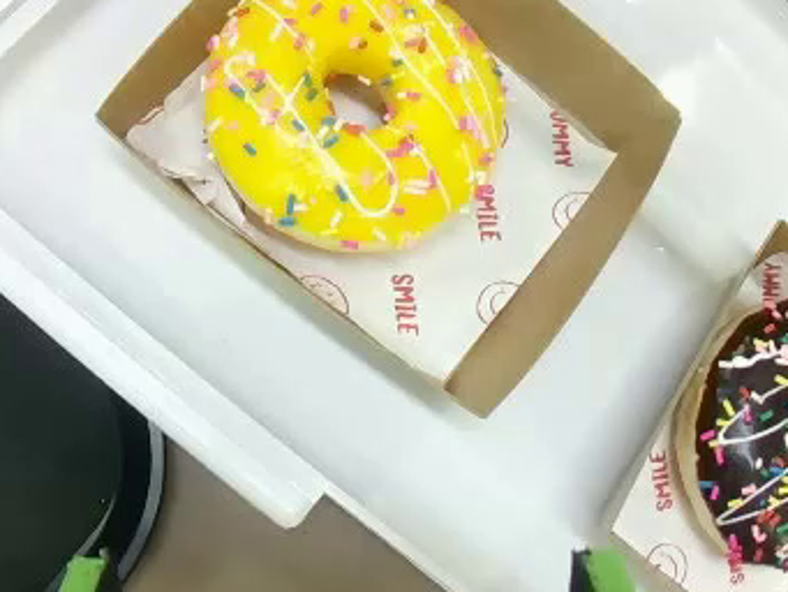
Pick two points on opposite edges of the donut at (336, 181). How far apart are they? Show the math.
Real size ≈ 9.1 cm
Opposite edges: (206, 107), (502, 107)
Size in pixels = 502 − 206 = 296 px
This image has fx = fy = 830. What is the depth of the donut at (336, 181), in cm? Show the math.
Depth = focal length × real size ÷ size in pixels = 830 × 9.1 ÷ 296 = 25.5 cm
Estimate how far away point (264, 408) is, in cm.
24.7
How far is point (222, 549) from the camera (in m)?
0.250
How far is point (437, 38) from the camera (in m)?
0.246
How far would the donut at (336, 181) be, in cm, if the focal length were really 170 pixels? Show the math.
Depth = focal length × real size ÷ size in pixels = 170 × 9.1 ÷ 296 = 5.2 cm
